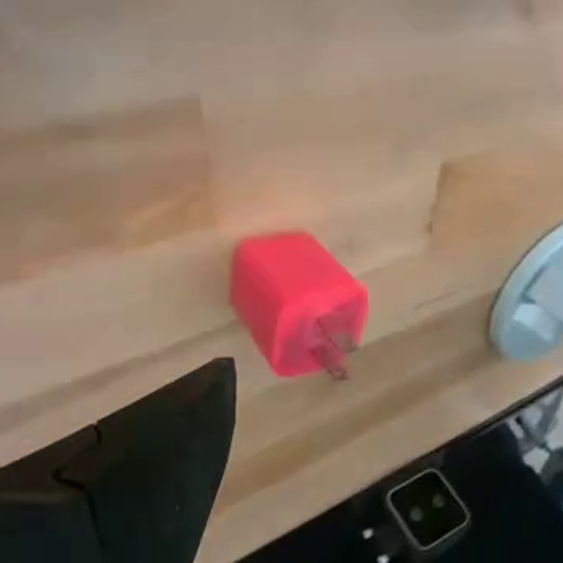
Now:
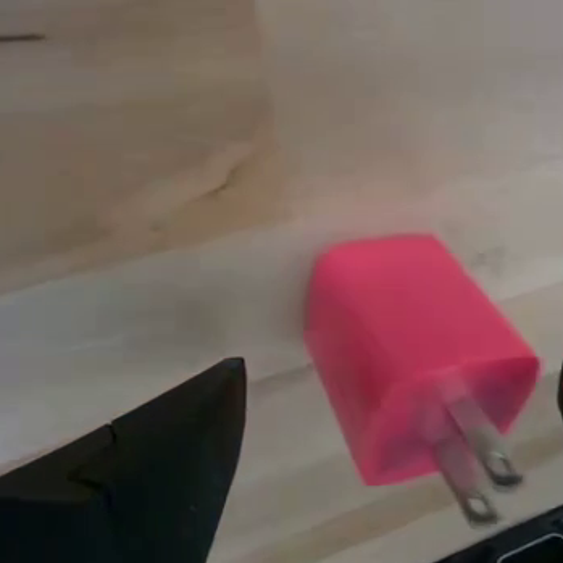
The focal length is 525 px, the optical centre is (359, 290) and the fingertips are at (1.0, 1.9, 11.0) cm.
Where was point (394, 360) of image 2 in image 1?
[285, 294]
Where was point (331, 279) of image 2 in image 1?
[246, 258]
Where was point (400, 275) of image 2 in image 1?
[288, 253]
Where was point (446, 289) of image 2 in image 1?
[313, 259]
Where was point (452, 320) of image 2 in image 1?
[317, 273]
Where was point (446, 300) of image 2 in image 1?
[313, 264]
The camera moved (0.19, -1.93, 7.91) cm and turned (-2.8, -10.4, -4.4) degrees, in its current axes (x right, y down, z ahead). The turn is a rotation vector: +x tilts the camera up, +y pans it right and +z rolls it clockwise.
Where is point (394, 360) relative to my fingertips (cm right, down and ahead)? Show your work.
Same point in image 1: (285, 294)
Lens distortion: small
Corrected for the turn = (285, 294) rotated by (2.8, 10.4, 4.4) degrees = (382, 266)
Parallax in y = 266 - 360 = -94 px
Pixels from centre = 266 - 290 = -24 px
Depth = (focal length × move down - pixels from centre × move ahead) / parallax = (525 × (-1.93) - (-24) × 7.91) / (-94) = (-1013.25 - (-189.84)) / (-94) = -823.41 / (-94) = 8.8 cm
Right of the camera = (x - centre x) × depth / focal length = (394 - 359) × 8.8 / 525 = 0.6 cm
Down from the camera = (y - centre y) × depth / focal length = (360 - 290) × 8.8 / 525 = 1.2 cm
From the fingertips = (right, down, depth) - fingertips = (0.6, 1.2, 8.8) - (1.0, 1.9, 11.0) = (-0.4, -0.7, -2.2) cm
If I closed now, would that point be between the fingertips? maybe
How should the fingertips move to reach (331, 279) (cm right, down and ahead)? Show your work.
Same point in image 1: (246, 258)
Lens distortion: small
Corrected for the turn = (246, 258) rotated by (2.8, 10.4, 4.4) degrees = (346, 228)
Parallax in y = 228 - 279 = -51 px
Pixels from centre = 228 - 290 = -62 px
Depth = (focal length × move down - pixels from centre × move ahead) / parallax = (525 × (-1.93) - (-62) × 7.91) / (-51) = (-1013.25 - (-490.42)) / (-51) = -522.83 / (-51) = 10.3 cm
Right of the camera = (x - centre x) × depth / focal length = (331 - 359) × 10.3 / 525 = -0.5 cm
Down from the camera = (y - centre y) × depth / focal length = (279 - 290) × 10.3 / 525 = -0.2 cm
From the fingertips = (right, down, depth) - fingertips = (-0.5, -0.2, 10.3) - (1.0, 1.9, 11.0) = (-1.5, -2.1, -0.7) cm
If I closed now, would that point be between the fingertips? no
